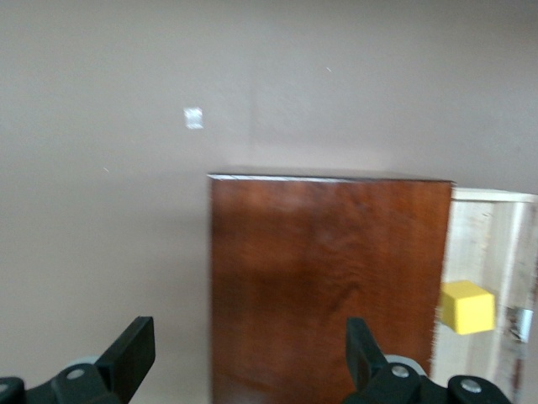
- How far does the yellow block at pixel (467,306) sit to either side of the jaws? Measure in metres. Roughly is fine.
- right: 0.26 m
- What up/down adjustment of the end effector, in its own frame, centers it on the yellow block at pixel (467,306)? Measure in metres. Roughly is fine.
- down: 0.09 m
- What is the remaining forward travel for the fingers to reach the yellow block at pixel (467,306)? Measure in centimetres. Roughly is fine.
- 23 cm
